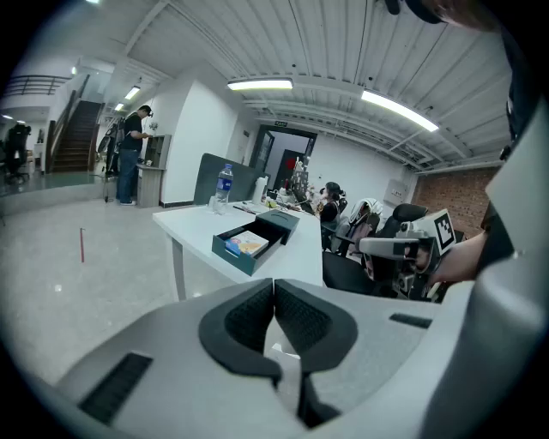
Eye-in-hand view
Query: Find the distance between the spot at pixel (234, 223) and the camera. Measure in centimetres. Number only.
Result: 53.5
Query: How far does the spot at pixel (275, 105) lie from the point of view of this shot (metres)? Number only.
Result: 2.630
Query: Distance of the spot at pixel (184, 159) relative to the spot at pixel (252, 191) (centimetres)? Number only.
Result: 203.8
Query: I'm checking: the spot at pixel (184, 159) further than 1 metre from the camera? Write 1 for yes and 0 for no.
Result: 1
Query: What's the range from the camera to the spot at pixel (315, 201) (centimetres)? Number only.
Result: 141.3
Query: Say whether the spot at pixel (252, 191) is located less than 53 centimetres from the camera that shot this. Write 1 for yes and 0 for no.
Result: 0
